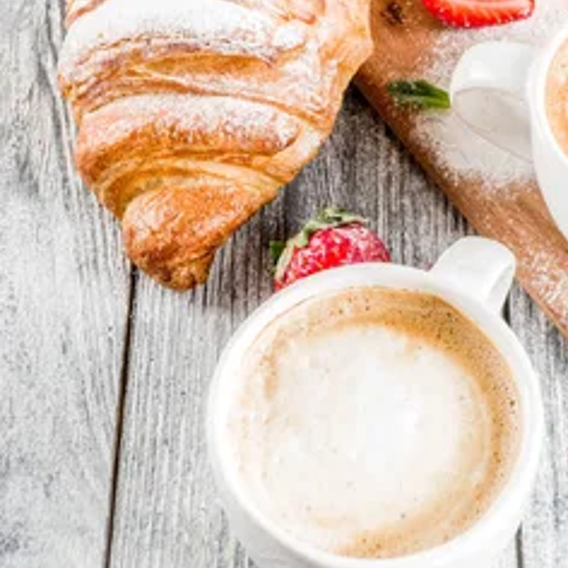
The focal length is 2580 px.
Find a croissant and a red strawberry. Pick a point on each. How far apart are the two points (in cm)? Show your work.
Croissant: at (215, 49), depth: about 77.6 cm
Red strawberry: at (326, 246), depth: about 77.4 cm
Difference in the image plane: about 6.8 cm
Depth difference = 77.6 - 77.4 = 0.2 cm
Total distance = sqrt(difference in the image plane^2 + depth difference^2) = sqrt(6.8^2 + 0.2^2) = 6.8 cm
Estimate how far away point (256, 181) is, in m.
0.785
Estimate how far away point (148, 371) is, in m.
0.776
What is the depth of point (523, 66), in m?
0.775
